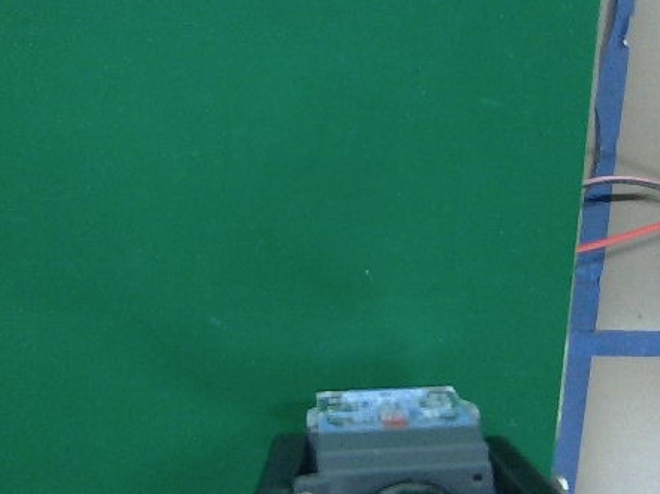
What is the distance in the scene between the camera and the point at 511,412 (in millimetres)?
176

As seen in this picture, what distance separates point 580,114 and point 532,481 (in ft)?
0.277

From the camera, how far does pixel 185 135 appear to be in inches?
6.21

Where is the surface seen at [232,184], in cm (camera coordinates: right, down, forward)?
(-2.3, -1.5, 16.1)

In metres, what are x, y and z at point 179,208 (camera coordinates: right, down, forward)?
(-0.035, -0.009, 0.161)

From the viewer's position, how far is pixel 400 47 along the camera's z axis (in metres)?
0.158

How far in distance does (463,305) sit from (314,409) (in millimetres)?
45

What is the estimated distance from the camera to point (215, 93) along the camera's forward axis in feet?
0.514

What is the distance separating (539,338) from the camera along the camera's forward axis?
0.566 ft

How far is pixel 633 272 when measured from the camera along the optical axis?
25.1cm

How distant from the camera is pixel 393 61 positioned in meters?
0.158

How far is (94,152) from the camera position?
15.7cm

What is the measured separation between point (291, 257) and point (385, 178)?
29 millimetres

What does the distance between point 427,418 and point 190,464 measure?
64 mm

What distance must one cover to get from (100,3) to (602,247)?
0.603ft

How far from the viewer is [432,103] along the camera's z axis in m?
0.160

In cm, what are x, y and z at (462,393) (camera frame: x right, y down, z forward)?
(3.3, 3.6, 17.4)

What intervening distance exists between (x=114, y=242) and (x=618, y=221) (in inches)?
6.90
